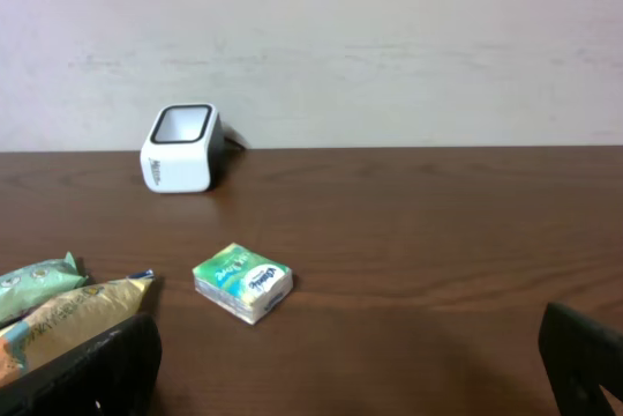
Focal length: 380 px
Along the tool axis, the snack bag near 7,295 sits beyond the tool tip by 16 centimetres.
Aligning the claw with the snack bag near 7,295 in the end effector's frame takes 27 centimetres left and 11 centimetres down.
